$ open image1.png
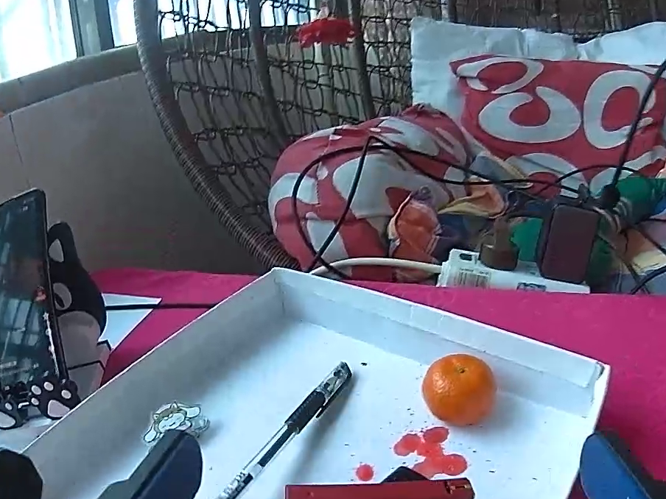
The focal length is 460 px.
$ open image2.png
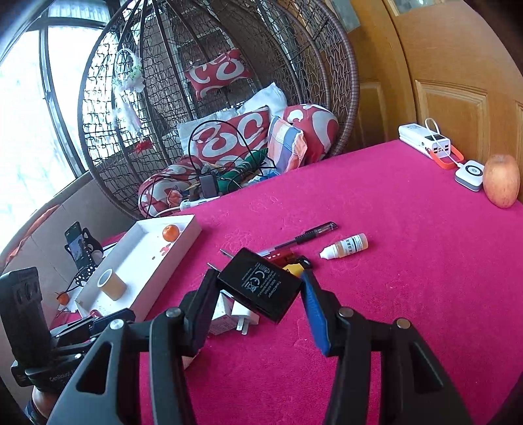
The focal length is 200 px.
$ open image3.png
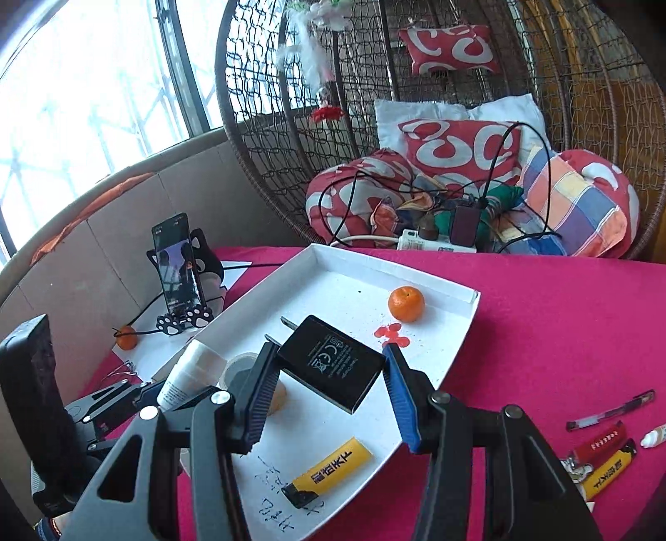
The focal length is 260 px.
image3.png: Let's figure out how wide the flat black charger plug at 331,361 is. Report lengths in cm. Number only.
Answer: 2.9
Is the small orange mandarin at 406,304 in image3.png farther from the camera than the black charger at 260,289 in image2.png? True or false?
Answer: true
